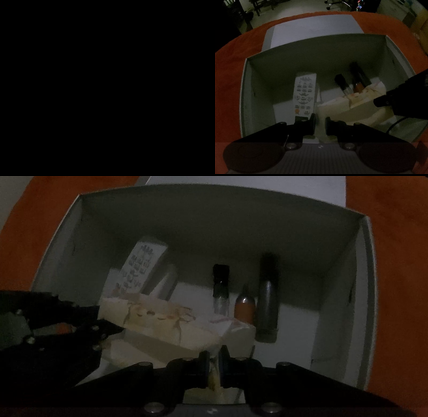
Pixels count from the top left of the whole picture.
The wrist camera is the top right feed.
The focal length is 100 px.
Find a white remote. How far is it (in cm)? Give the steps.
Location: (304, 93)
Opposite edges: (302, 116), (305, 72)
Size in the image = √((305 - 302)² + (116 - 72)²) = 44 px
Physical size ≈ 9.4 cm
Distance from the camera = focal length × physical size / size in the image = 100 × 9.4 / 44 = 21.4 cm
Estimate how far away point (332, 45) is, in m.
0.190
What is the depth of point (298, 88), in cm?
20.8
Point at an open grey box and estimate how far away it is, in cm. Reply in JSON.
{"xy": [308, 57], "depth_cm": 20.4}
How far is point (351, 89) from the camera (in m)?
0.244
